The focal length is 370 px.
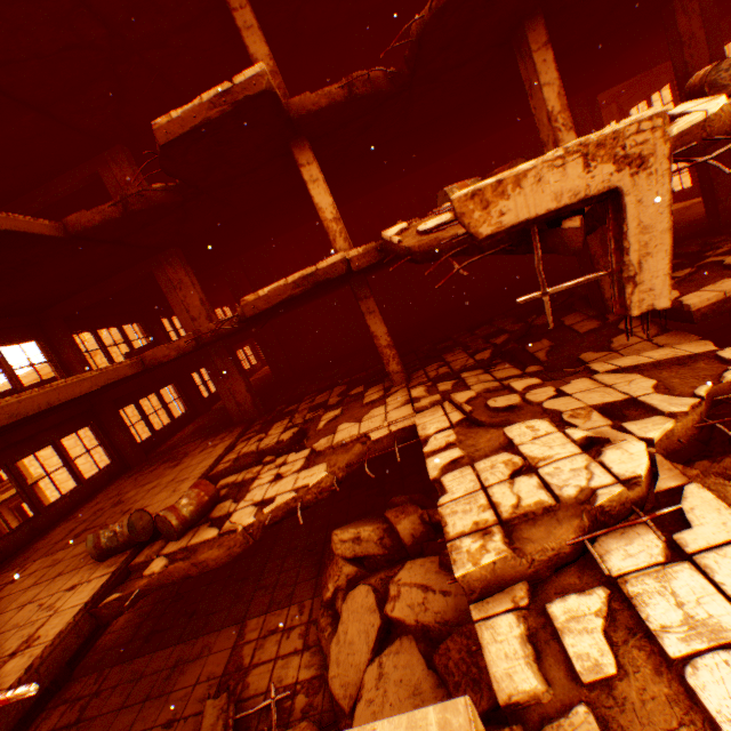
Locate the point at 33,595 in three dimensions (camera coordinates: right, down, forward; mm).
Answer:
(-5482, 3803, 6039)

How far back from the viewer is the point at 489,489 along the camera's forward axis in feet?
12.8

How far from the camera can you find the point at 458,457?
15.7ft

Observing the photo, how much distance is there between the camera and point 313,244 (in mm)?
15445

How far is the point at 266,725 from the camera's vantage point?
556cm

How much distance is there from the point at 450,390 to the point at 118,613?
20.8 ft

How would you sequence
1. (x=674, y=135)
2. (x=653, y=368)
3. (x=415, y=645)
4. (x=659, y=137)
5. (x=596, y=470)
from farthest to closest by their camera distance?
(x=653, y=368) > (x=415, y=645) > (x=674, y=135) > (x=596, y=470) > (x=659, y=137)

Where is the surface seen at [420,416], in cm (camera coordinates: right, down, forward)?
(99, 90, 650)

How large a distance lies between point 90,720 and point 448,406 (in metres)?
9.16

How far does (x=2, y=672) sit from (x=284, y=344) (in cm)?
1297

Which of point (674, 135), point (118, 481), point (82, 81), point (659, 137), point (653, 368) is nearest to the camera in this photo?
point (659, 137)

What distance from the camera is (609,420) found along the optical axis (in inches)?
173

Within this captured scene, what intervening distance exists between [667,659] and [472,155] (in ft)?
52.5

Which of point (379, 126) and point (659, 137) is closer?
point (659, 137)

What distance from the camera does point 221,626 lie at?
7.97m

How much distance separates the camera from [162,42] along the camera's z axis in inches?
305

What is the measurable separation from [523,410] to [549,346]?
3276mm

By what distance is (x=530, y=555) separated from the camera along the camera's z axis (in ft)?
10.1

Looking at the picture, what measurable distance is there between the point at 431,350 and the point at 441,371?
104 inches

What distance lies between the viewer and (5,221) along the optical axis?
6.24 metres

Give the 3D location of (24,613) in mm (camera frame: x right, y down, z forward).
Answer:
(-5178, 3773, 5551)

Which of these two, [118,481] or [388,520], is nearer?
[388,520]

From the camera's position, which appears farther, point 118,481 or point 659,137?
point 118,481
